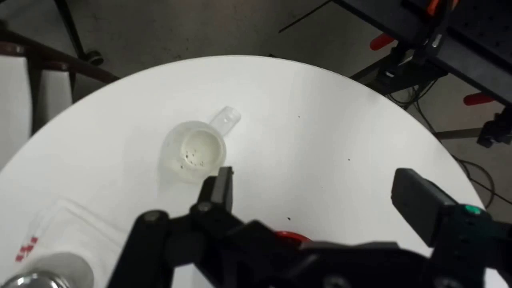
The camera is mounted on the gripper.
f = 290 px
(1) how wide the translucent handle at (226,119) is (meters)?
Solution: ~0.031 meters
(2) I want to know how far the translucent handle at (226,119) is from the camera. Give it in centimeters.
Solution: ~46.1 centimeters
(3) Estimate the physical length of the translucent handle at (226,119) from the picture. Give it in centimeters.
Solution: ~4.3 centimeters
